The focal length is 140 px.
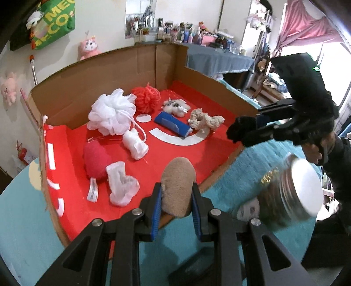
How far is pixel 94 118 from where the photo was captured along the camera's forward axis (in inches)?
7.52

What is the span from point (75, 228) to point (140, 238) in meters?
0.116

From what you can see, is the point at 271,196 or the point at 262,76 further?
the point at 262,76

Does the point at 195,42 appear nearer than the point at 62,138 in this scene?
No

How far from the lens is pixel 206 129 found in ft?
0.882

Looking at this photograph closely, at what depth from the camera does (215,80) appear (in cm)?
26.1

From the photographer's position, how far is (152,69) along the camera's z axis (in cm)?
27.9

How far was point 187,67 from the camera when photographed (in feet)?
0.969

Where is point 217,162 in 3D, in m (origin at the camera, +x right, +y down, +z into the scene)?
(0.072, 0.017, 0.222)

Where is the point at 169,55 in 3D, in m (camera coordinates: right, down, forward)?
(-0.014, -0.245, 0.278)

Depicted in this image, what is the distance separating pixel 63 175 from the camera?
147 mm

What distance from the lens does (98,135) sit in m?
0.233

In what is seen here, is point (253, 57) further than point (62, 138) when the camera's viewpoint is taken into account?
Yes

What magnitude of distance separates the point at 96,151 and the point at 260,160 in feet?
1.004

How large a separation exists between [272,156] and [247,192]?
0.131 meters

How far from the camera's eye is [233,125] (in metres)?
0.155

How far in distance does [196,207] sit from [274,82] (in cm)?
219.8
